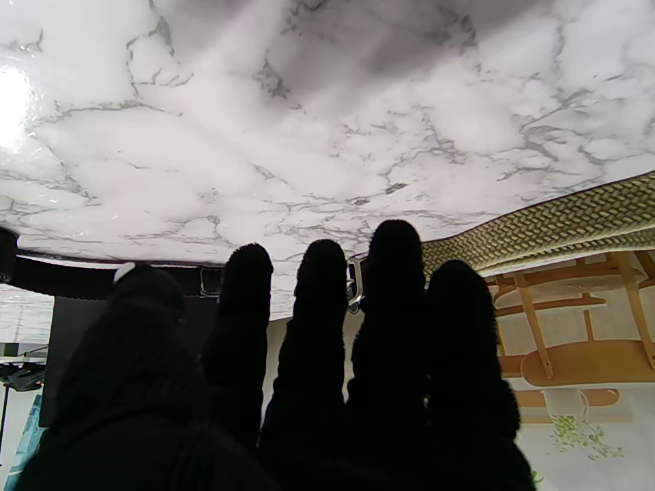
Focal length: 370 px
| shallower of pixel (x=413, y=161) and pixel (x=553, y=370) | pixel (x=413, y=161) |
| shallower of pixel (x=233, y=192) and pixel (x=111, y=89) | pixel (x=111, y=89) |
| pixel (x=24, y=215) depth from viewpoint (m) | 0.221 |
